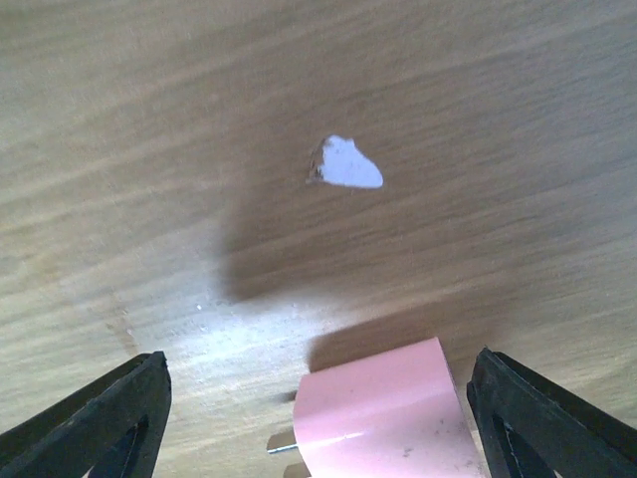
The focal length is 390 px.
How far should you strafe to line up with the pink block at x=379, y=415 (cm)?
right 1.4 cm
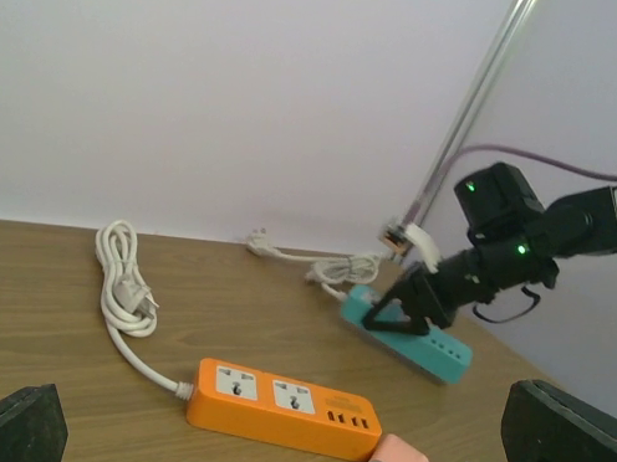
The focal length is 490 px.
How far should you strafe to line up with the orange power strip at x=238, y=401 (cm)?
left 3.2 cm
